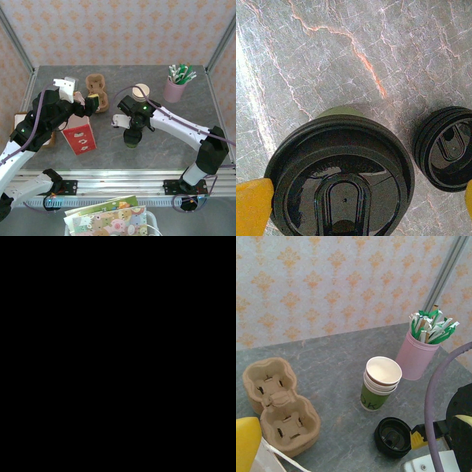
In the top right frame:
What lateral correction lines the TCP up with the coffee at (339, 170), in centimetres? left by 1.5
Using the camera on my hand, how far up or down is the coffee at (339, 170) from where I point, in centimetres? up by 0.9
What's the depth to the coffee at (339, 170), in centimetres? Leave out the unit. 9.2
